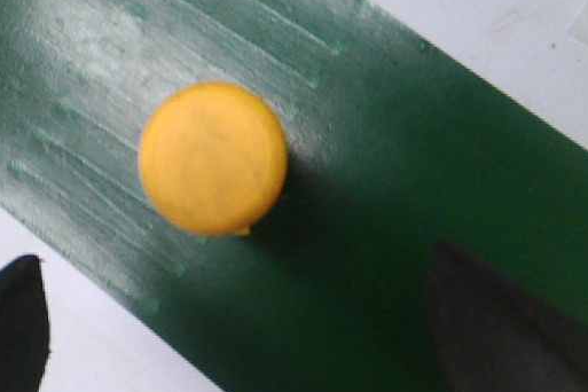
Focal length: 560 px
does the yellow button fall within 2 cm of gripper tips Answer: nope
